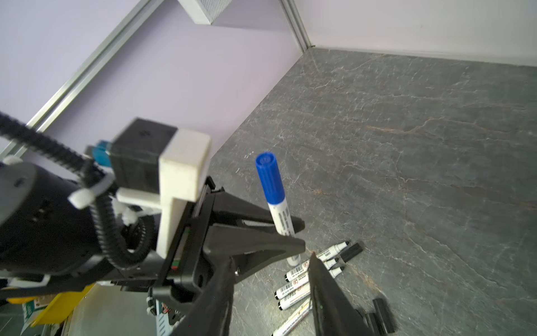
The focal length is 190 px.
Q1. Would going 1 cm forward take the gripper's fingertips beyond the blue cap at (265, 161)? Return JSON.
A1. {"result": false}

Q2. I need the black cap at (353, 251) at the blue cap at (265, 161). Do I move it left or right in the picture? Return JSON.
A2. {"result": "left"}

Q3. Looking at the black cap at (353, 251), would the blue cap at (265, 161) have to come closer to the camera or go farther from it to end up there? Return JSON.
A3. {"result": "farther"}

Q4. To bring the black cap at (353, 251) over to the blue cap at (265, 161), does the robot need to move it down or up in the image? Return JSON.
A4. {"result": "up"}

